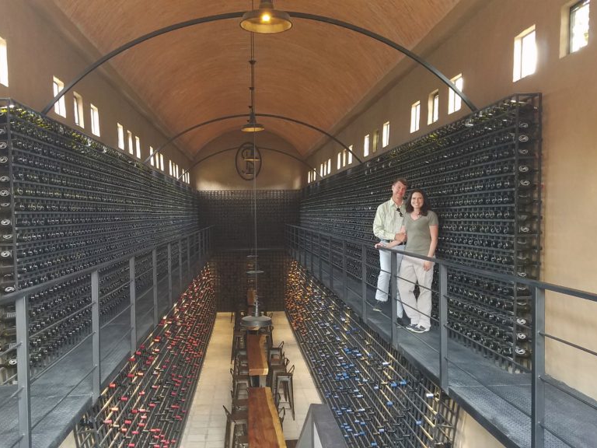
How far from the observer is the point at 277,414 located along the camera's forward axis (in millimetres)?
6716

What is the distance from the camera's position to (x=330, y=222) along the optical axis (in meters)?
12.7

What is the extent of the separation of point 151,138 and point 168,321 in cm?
610

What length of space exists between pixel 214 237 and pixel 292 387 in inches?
420

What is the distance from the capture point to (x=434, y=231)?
4854 mm

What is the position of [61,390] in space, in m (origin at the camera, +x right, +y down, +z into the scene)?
(-1.69, 1.18, 3.23)

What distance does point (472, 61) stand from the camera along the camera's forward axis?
5391 millimetres

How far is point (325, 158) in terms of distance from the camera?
15.7m

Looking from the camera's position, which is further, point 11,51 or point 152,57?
point 152,57

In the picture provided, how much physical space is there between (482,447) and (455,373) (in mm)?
523

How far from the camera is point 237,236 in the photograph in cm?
1897

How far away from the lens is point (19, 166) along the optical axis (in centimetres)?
379

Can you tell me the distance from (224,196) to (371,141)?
10.5 m

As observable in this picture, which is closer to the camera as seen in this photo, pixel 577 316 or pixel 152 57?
pixel 577 316

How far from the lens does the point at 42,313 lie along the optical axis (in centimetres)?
416

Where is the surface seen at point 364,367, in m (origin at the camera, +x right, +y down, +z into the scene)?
(0.88, 1.92, 6.42)

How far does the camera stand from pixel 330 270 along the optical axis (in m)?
7.64

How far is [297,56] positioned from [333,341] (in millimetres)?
5981

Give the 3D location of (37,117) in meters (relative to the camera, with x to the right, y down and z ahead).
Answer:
(-2.39, -0.98, 4.16)

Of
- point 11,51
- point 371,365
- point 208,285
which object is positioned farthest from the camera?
point 208,285

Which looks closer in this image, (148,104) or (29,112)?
(29,112)

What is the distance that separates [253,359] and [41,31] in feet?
21.1

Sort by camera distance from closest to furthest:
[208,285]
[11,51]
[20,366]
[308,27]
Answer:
[20,366]
[11,51]
[308,27]
[208,285]
